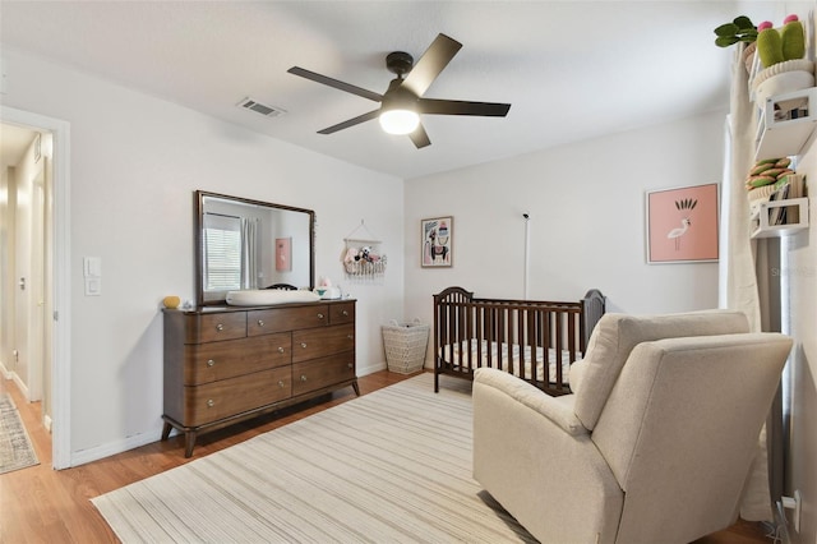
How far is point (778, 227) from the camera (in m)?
1.31
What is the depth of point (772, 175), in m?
1.43
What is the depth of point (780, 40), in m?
1.25
